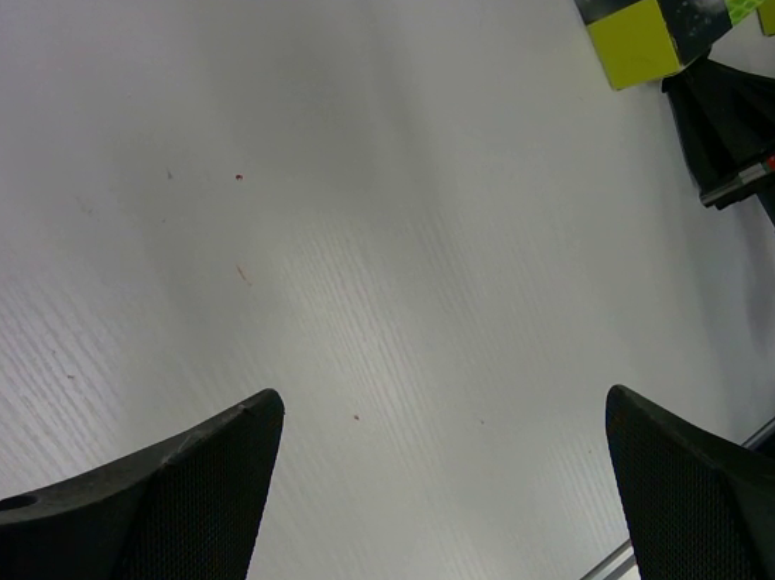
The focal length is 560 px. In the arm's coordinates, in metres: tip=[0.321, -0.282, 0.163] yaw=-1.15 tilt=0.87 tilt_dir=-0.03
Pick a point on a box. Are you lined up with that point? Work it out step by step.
Box: pixel (648, 33)
Where the gripper would land if lowered vertically: (304, 335)
Gap right in the picture ≈ 0.185 m
Gap up in the picture ≈ 0.164 m
Picture right, in the arm's axes = (cos(yaw), sin(yaw)) = (cos(-1.15), sin(-1.15)) = (0.408, -0.913)
Picture up, in the arm's axes = (-sin(yaw), cos(yaw)) = (0.913, 0.408)
Move = gap right · picture right + gap up · picture up = 0.185 · (0.408, -0.913) + 0.164 · (0.913, 0.408) = (0.225, -0.102) m
Target = tip + move = (0.321, -0.282) + (0.225, -0.102) = (0.546, -0.384) m
Length of the move = √(0.225² + (-0.102)²) = 0.247 m
Lined up (within 0.02 m)? 0.247 ≥ 0.02, so no
